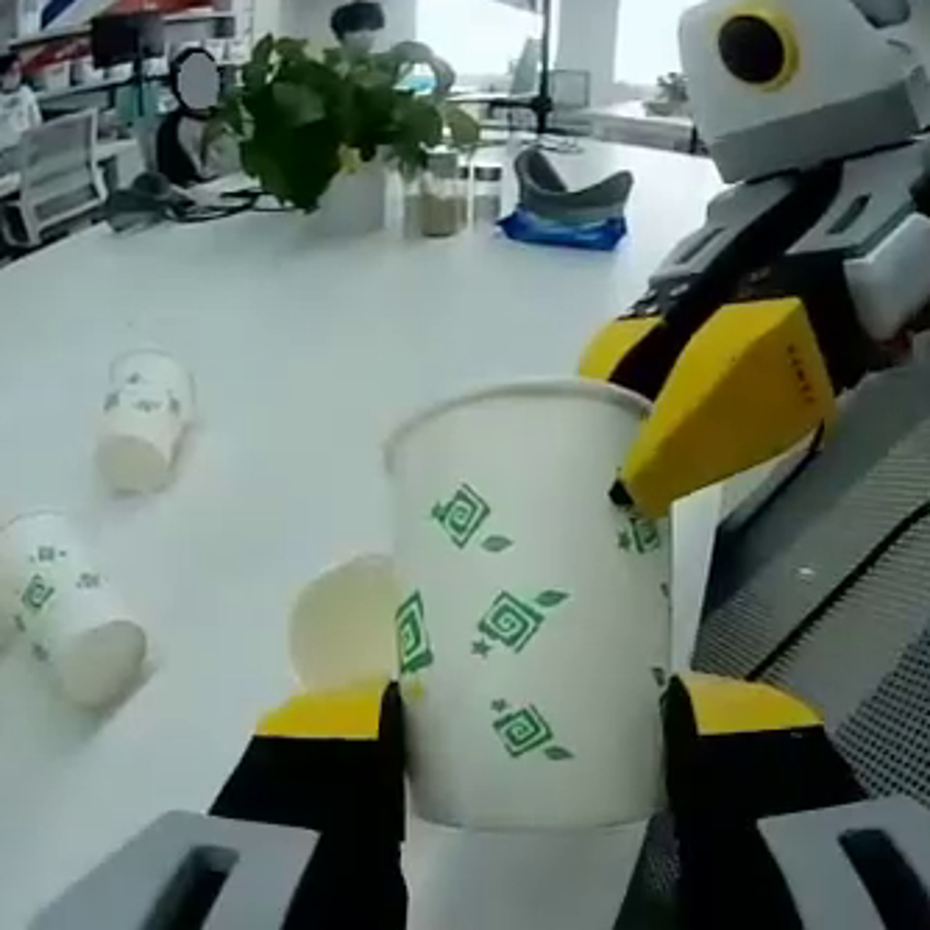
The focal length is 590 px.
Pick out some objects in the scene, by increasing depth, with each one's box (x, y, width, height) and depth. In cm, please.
black round object: [718, 14, 70, 72]; 14.4 cm
green potted plant: [214, 36, 265, 192]; 67.3 cm
blue plastic packet: [498, 206, 128, 45]; 79.2 cm
glass jar: [418, 150, 50, 87]; 80.3 cm
computer monitor: [510, 36, 30, 61]; 204.9 cm
computer monitor: [92, 11, 72, 59]; 263.0 cm
green potted plant: [643, 72, 45, 45]; 377.1 cm

